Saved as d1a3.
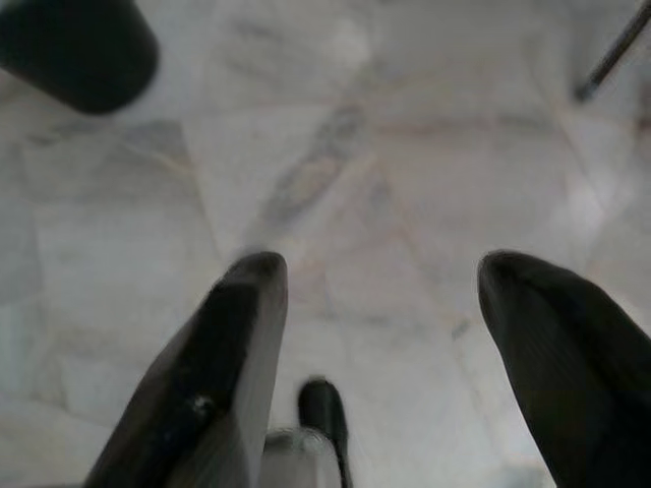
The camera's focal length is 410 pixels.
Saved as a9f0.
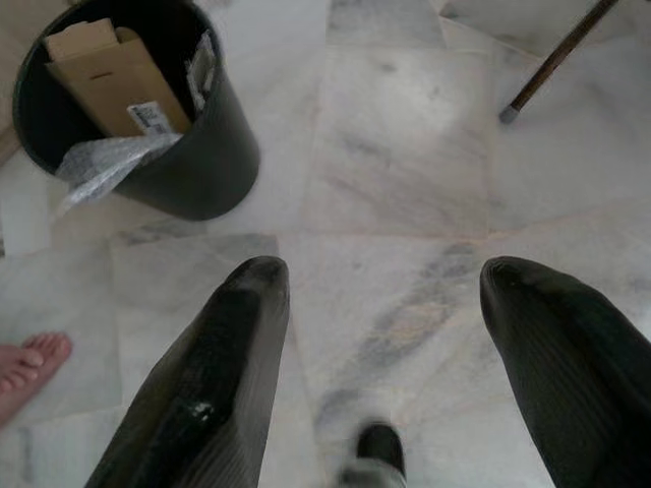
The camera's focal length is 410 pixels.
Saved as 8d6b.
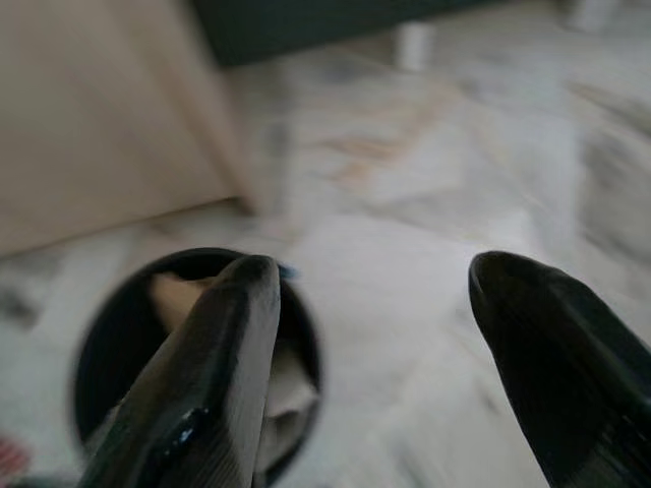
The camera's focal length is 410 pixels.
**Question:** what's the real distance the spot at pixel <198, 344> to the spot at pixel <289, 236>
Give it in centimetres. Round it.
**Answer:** ~74 centimeters.

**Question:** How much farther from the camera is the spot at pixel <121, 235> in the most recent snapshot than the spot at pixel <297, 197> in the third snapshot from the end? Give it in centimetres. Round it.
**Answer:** 12 centimeters.

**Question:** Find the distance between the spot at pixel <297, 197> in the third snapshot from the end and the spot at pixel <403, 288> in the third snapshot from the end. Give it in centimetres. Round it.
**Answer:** ~24 centimeters.

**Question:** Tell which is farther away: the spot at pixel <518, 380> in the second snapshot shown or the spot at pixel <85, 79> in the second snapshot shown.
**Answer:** The spot at pixel <85, 79> in the second snapshot shown.

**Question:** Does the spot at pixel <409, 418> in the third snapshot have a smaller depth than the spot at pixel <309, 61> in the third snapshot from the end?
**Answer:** Yes.

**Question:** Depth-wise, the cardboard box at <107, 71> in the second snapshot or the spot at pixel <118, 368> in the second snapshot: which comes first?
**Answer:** The cardboard box at <107, 71> in the second snapshot.

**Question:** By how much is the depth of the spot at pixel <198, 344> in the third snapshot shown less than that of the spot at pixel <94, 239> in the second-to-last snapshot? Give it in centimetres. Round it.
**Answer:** 73 centimeters.

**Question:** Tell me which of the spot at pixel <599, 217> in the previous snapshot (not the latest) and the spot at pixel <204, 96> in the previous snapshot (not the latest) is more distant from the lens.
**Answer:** The spot at pixel <599, 217> in the previous snapshot (not the latest).

